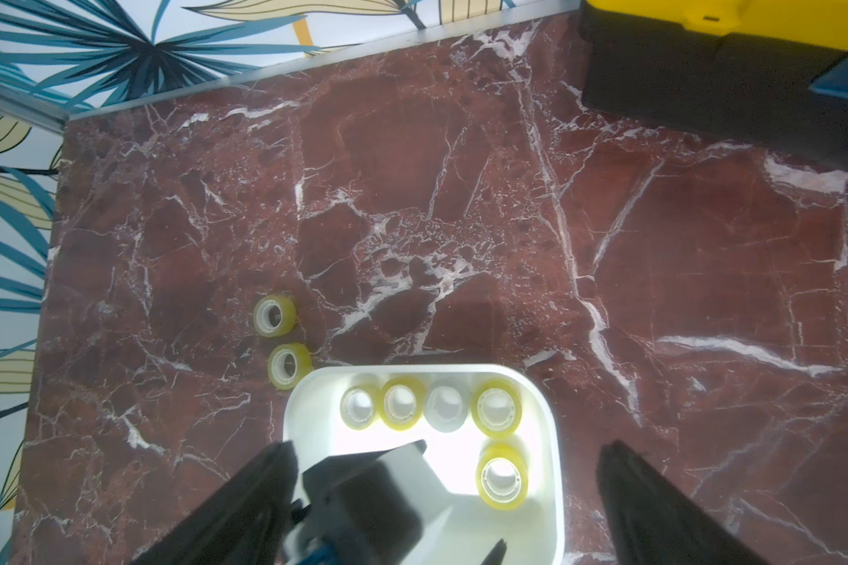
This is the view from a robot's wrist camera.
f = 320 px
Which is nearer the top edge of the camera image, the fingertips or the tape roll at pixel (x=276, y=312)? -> the tape roll at pixel (x=276, y=312)
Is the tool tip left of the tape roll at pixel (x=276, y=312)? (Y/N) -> N
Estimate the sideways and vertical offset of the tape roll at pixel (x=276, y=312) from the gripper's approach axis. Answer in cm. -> left: 20.9 cm, down: 12.7 cm
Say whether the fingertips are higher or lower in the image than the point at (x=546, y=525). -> higher
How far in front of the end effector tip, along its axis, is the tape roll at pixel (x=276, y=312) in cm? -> 27.0 cm
